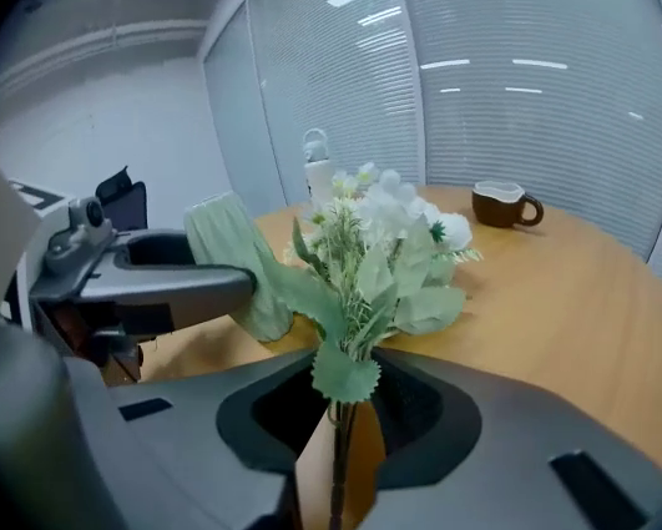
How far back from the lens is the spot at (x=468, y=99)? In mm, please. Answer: 407mm
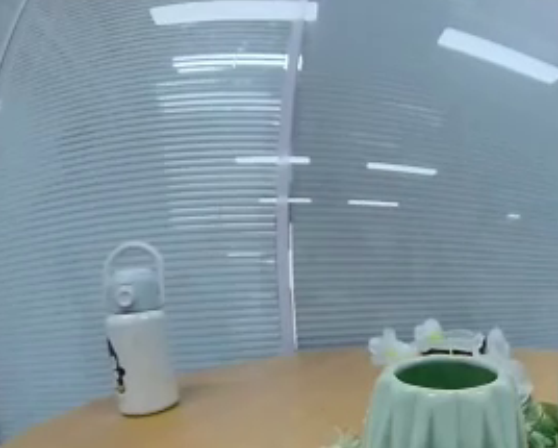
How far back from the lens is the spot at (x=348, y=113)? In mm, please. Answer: 919mm
